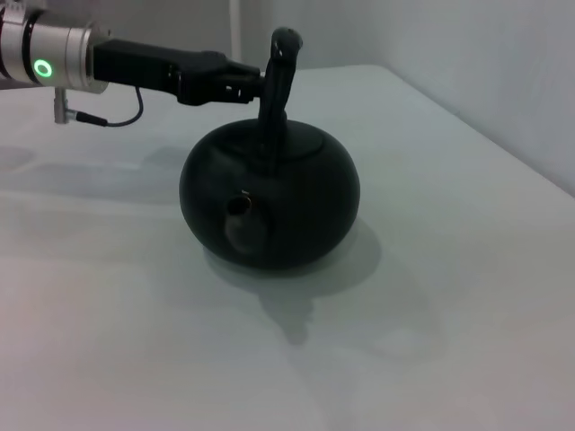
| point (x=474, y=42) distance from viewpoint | 0.57m |
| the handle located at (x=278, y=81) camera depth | 0.31m |
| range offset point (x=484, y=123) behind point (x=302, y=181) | 0.25m |
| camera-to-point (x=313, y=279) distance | 0.37m |
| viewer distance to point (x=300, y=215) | 0.33m |
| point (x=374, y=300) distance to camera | 0.35m |
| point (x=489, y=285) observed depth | 0.37m |
